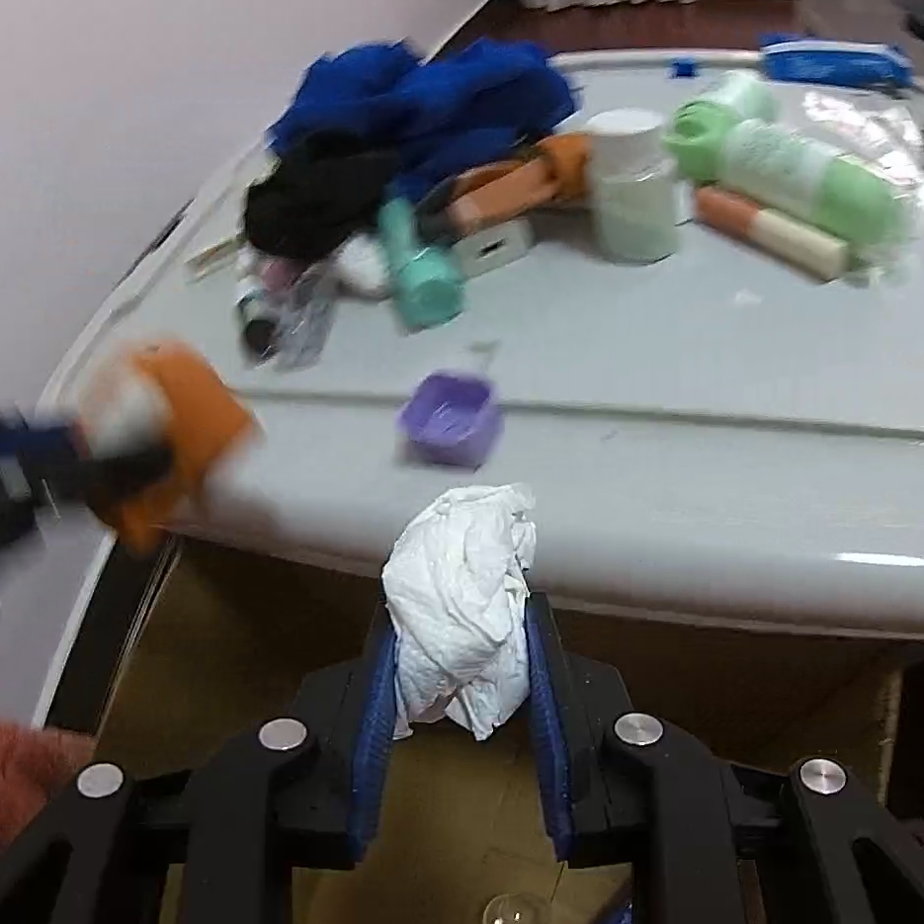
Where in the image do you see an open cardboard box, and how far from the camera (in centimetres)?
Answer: (459, 874), 43.6 cm
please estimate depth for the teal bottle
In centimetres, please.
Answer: 27.0
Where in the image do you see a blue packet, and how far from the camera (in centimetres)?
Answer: (834, 58), 31.7 cm
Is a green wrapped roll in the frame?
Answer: Yes.
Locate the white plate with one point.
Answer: No white plate in this image.
